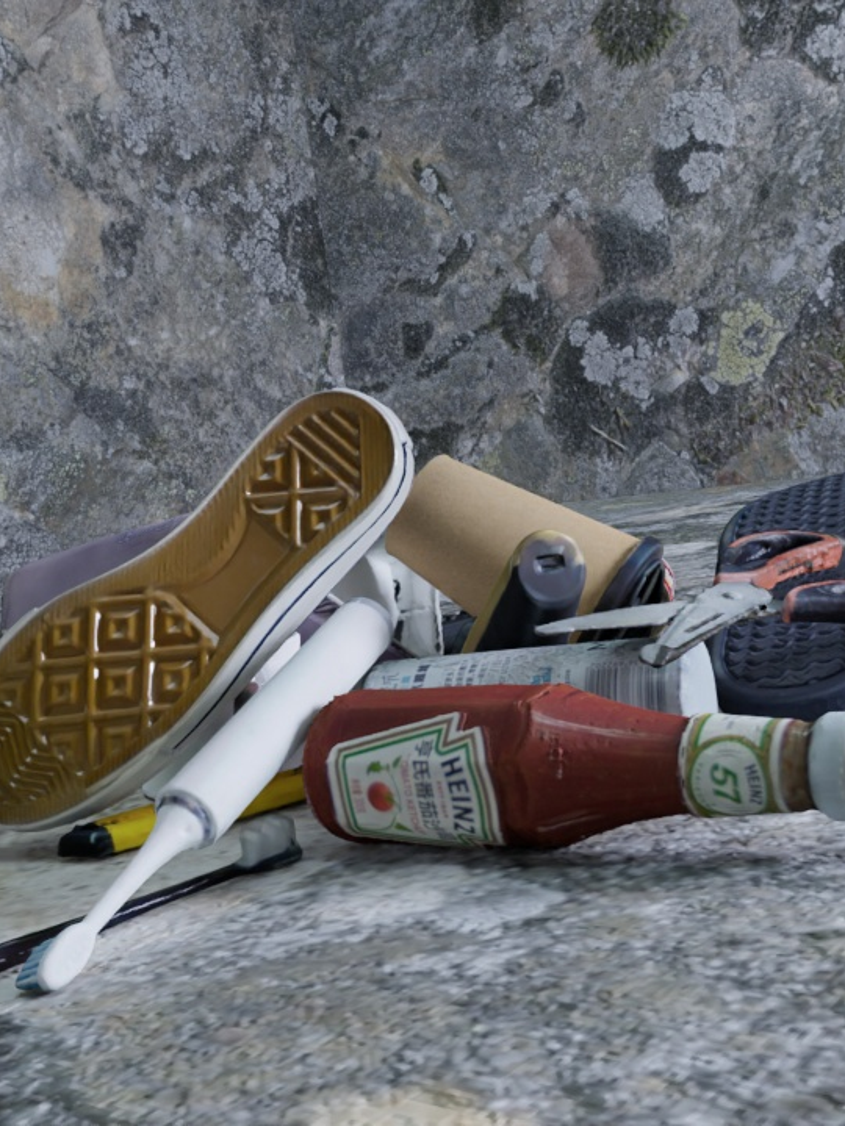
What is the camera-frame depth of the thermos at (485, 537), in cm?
74.2
